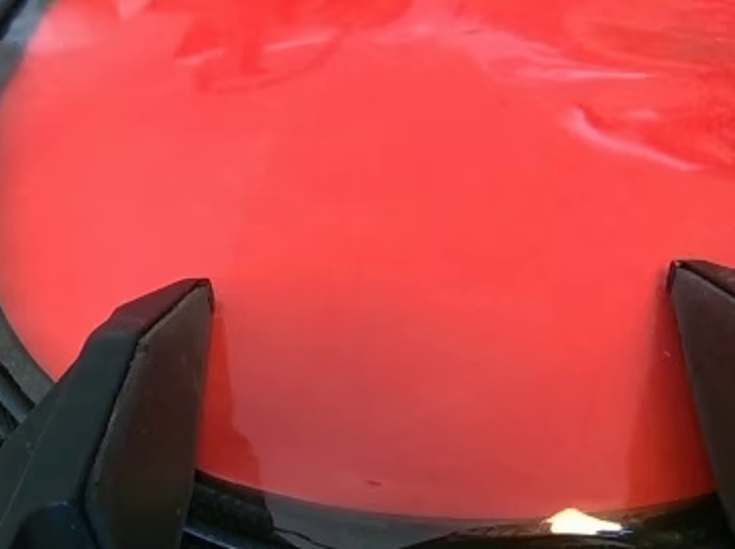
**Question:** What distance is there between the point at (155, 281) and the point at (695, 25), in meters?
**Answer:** approx 0.110m

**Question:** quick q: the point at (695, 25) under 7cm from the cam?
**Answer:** No

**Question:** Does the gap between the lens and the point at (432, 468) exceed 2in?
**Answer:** Yes

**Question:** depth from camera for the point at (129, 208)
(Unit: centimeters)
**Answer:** 14.0cm or so.

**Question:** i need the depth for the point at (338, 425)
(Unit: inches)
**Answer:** Estimated at 4.5in.

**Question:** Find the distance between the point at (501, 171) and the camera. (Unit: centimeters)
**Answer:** Maybe 13.7cm.

